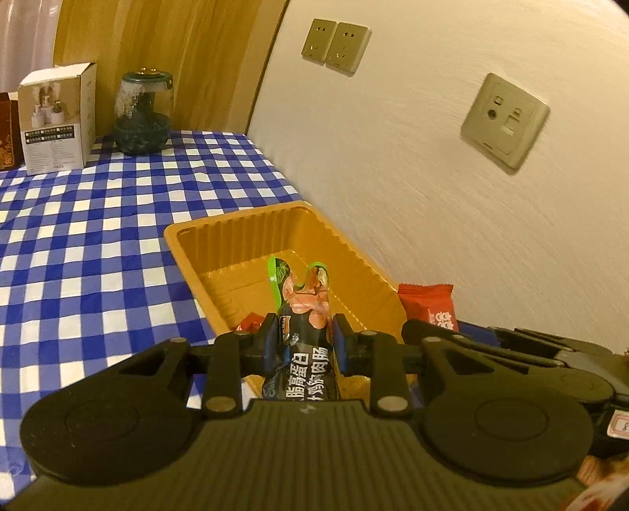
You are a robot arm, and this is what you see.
measured distance the red candy packet seen at x=429, y=303 to the blue-and-white checked tablecloth seen at x=98, y=236 = 39 cm
larger camera distance the orange tray seen at x=236, y=220 or the long sausage snack packet seen at x=303, y=311 = the orange tray
distance camera to the blue-and-white checked tablecloth seen at x=98, y=236 = 33 cm
distance to the surface at x=195, y=20 minus distance to the surface at x=511, y=117 = 21 cm
the surface at x=285, y=461 depth (from camera) = 4 cm
